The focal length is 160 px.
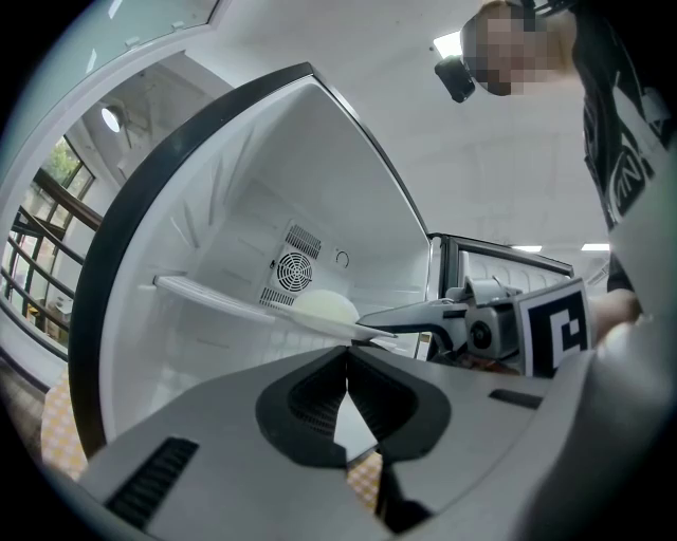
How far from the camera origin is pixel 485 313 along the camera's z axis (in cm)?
7.7

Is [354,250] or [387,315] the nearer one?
[387,315]

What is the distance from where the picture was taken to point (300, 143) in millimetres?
185

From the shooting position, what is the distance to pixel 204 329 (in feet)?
0.666

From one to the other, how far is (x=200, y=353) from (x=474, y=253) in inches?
21.99

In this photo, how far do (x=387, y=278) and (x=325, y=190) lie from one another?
0.239m

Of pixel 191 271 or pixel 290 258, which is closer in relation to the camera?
pixel 191 271

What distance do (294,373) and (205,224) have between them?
195 mm

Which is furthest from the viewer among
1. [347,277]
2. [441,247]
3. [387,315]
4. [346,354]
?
[347,277]

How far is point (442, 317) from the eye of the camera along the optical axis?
129 millimetres

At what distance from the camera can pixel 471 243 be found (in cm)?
29.4

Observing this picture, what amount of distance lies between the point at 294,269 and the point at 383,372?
0.277 m

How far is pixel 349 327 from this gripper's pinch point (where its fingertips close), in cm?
4.2

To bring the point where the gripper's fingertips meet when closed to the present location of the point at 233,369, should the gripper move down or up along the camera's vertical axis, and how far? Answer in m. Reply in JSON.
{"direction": "down", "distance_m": 0.124}

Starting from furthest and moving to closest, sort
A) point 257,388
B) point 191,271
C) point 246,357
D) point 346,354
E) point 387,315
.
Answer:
point 246,357, point 191,271, point 387,315, point 346,354, point 257,388

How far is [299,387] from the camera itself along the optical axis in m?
0.059

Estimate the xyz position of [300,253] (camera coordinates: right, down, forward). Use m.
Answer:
(-0.087, -0.036, 0.336)

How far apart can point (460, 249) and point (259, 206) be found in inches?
16.58

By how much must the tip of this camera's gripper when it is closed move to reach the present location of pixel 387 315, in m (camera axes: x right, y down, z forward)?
(0.039, -0.007, 0.046)

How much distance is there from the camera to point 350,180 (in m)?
0.235

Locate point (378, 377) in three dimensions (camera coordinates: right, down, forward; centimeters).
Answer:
(1.9, 5.5, 7.2)

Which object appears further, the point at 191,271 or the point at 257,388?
the point at 191,271

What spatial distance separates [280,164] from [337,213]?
0.143 metres

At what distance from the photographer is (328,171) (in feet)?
0.745

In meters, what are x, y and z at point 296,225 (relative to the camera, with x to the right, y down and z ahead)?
(-0.096, -0.096, 0.332)

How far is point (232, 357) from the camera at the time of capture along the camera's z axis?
22.8 cm

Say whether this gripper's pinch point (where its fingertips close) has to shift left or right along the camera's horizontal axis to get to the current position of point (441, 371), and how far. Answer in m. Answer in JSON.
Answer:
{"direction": "right", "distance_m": 0.039}
